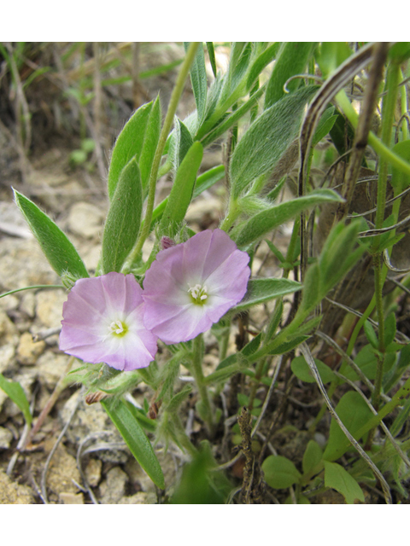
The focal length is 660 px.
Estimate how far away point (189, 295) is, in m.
0.157
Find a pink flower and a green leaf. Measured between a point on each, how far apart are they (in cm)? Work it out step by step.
Pink flower: at (194, 286), depth ≈ 15.7 cm
Green leaf: at (122, 218), depth ≈ 15.0 cm
Offset across the image ≈ 2.2 cm
Depth offset = 15.7 − 15.0 = 0.7 cm
Straight-line distance = √(offset across the image² + depth offset²) = √(2.2² + 0.7²) = 2.3 cm
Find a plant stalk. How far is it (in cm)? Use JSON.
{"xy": [160, 153], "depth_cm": 14.4}
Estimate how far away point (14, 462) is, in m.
0.206
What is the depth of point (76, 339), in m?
0.151
